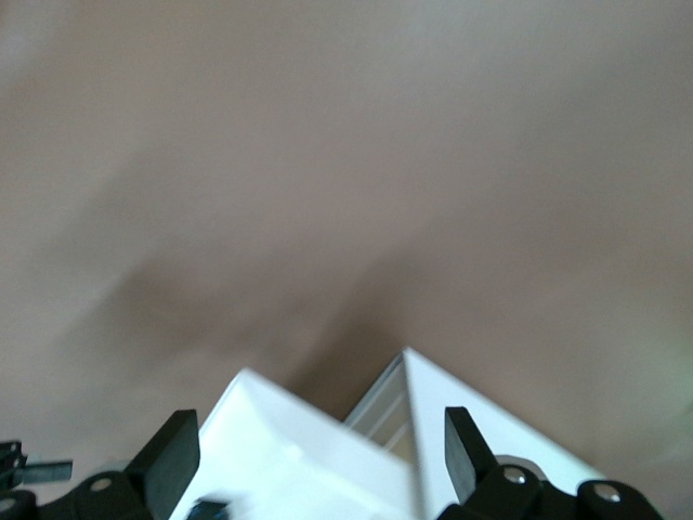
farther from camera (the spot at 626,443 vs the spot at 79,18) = spot at 626,443
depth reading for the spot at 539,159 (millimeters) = 483
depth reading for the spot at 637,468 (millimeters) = 602
